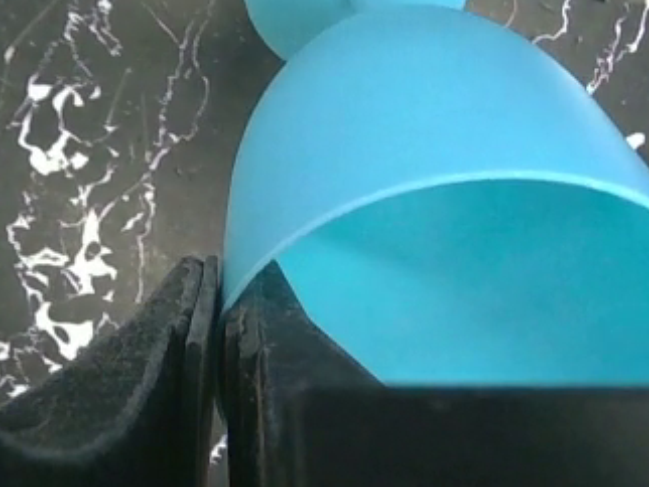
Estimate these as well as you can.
camera-to-point at <565, 168> distance	10.9 centimetres
3D distance between the point at <369, 69> and the point at <446, 292>	5.8 centimetres
viewer distance to the point at <589, 234>	15.1 centimetres
the point at <363, 174> camera depth	11.1 centimetres
closer to viewer the point at <446, 292> vs the point at <91, 93>	the point at <446, 292>
